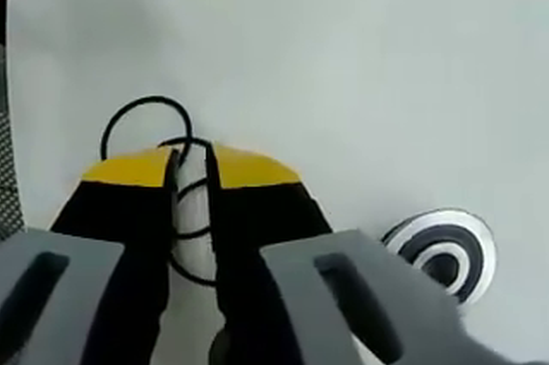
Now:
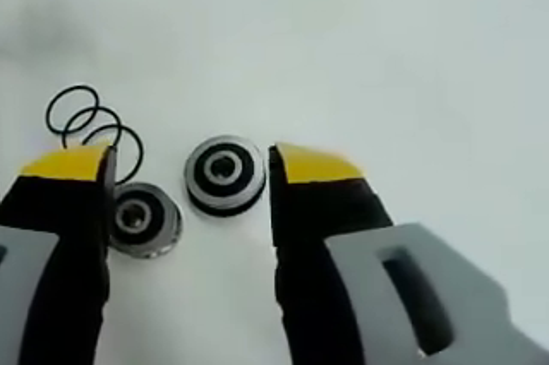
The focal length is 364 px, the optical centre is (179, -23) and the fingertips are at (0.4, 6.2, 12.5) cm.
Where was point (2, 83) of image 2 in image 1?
[35, 79]
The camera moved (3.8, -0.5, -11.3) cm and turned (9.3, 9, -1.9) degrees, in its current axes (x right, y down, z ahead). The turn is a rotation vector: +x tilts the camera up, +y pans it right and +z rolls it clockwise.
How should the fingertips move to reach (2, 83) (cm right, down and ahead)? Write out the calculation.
Same point in image 1: (35, 79)
Lens distortion: too large to triangulate
Estimated depth ≈ 28.0 cm
Right of the camera ≈ -15.4 cm
Down from the camera ≈ 9.2 cm
Offset = (right, down, depth) - fingertips = (-15.4, 9.2, 28.0) - (0.4, 6.2, 12.5) = (-15.8, 3.0, 15.5) cm
Is that point where the fingertips would close? no
